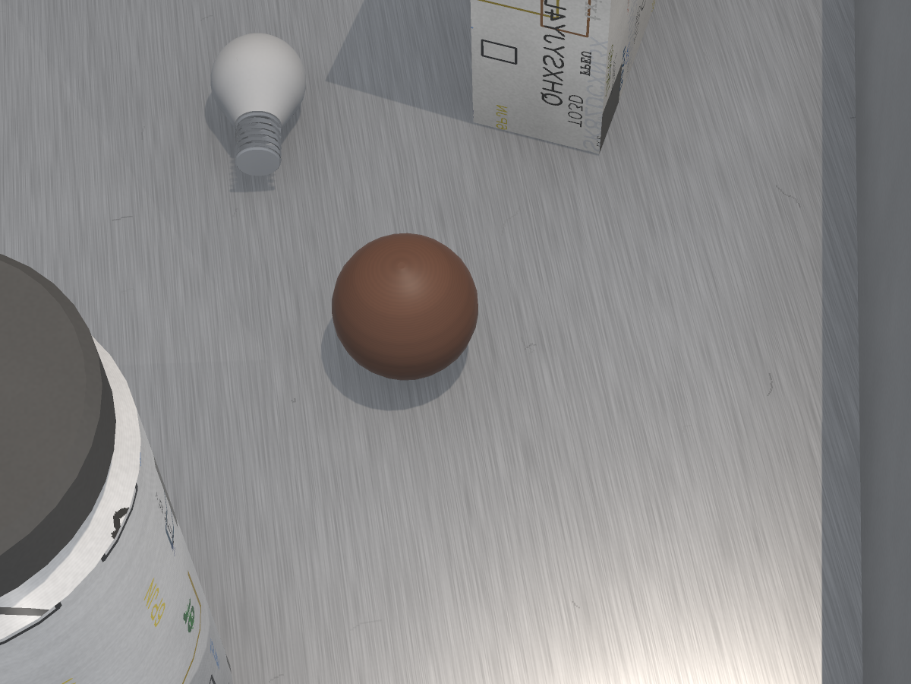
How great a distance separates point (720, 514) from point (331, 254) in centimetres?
11.8

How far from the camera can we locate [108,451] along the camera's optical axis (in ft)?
0.867

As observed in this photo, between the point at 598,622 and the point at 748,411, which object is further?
the point at 748,411

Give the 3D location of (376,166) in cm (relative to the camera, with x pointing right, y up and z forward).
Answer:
(-2.1, 4.6, 45.2)

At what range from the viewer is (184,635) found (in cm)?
31.6

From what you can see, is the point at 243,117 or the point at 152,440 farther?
the point at 243,117

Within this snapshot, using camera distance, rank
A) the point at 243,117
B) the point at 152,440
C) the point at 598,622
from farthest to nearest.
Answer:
the point at 243,117 > the point at 152,440 > the point at 598,622

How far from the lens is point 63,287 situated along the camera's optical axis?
43.5cm

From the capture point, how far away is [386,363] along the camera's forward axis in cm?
39.8

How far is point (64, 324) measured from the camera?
26.4cm

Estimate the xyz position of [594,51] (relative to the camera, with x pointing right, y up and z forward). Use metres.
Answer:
(0.034, 0.070, 0.419)

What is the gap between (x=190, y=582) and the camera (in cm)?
32.0

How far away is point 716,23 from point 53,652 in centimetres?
28.0

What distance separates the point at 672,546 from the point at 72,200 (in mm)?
179

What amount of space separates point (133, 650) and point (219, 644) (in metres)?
0.065

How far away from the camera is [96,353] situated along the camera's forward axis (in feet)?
0.865

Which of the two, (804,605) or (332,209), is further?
(332,209)

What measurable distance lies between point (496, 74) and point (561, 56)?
0.069 feet

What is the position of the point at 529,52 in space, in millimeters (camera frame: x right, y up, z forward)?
(18, 71, 428)

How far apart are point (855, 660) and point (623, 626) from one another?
0.167ft

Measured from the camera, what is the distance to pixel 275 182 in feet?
1.478

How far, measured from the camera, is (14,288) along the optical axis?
0.879 feet

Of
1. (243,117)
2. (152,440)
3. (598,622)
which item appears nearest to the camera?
(598,622)
